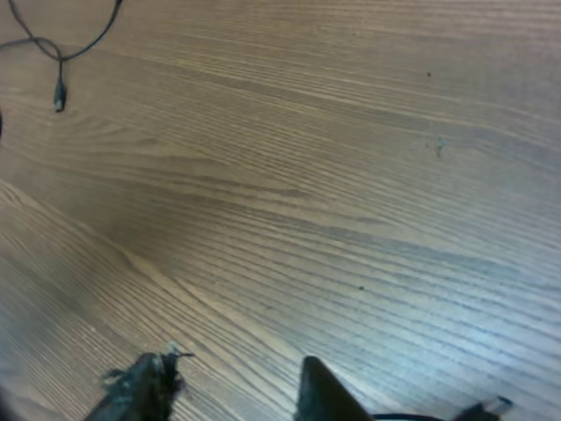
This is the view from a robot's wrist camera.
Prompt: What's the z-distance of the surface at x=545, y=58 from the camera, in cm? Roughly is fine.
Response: Roughly 37 centimeters.

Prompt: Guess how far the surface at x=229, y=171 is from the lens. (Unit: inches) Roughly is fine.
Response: The surface at x=229, y=171 sits about 17 inches away.

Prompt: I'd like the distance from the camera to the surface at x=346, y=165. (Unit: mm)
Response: About 392 millimeters.

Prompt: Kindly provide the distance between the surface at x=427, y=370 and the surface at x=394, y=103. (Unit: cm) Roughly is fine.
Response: About 22 centimeters.

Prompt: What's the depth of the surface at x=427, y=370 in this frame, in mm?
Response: It's 317 millimeters away.

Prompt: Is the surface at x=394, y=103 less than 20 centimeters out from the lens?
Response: No

